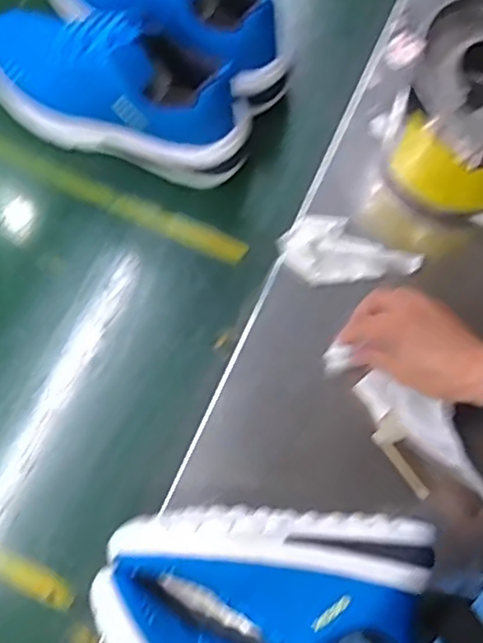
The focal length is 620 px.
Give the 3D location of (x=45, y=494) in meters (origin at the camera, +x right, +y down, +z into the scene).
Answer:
(-0.169, 0.150, 0.521)

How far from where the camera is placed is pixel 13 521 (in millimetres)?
503

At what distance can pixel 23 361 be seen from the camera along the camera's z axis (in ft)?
1.949

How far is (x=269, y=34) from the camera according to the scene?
589mm

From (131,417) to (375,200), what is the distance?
1.012ft

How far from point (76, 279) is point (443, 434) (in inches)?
14.63

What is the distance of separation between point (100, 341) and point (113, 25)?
0.884 ft

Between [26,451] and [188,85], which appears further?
[188,85]

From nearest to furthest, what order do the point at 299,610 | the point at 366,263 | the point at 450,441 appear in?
the point at 299,610
the point at 450,441
the point at 366,263

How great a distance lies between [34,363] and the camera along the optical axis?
593 millimetres

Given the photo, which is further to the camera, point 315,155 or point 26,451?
point 315,155

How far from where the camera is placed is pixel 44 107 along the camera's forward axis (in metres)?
0.620

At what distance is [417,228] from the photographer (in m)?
0.613

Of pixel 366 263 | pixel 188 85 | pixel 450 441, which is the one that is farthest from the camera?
pixel 188 85

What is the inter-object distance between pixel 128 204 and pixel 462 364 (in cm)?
34.7

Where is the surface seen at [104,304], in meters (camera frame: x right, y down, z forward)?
(-0.132, -0.014, 0.602)

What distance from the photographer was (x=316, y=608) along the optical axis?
1.361 feet

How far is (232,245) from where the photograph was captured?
60.5 cm

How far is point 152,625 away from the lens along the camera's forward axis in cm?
40.9

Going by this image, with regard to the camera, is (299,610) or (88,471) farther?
(88,471)

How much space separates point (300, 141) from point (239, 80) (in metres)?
0.099

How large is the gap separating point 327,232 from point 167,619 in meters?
0.349

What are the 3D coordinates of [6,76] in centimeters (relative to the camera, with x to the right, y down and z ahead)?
(-22.6, -23.3, 62.9)
